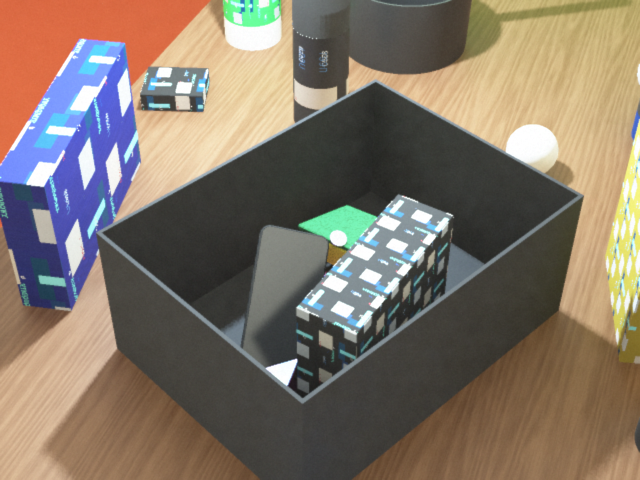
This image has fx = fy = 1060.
1. Which of these is closer to the viewer: the phone at (281, 291) or the box at (175, 89)?
the phone
2. Let me know the depth of point (508, 223). Report lengths in centimeters.
119.5 centimetres
3. Check whether the distance from the camera to point (138, 259) exceeds 74 centimetres.
yes
4. So how far away from us is point (476, 252) in this picture (centimeters)?
126.2 centimetres
5. What's the camera depth reading for point (235, 454) (centimeters)?
105.1 centimetres
6. Tell me by how much point (514, 36) is farther from the camera than point (119, 199). Report lengths in centimeters.
32.0 centimetres
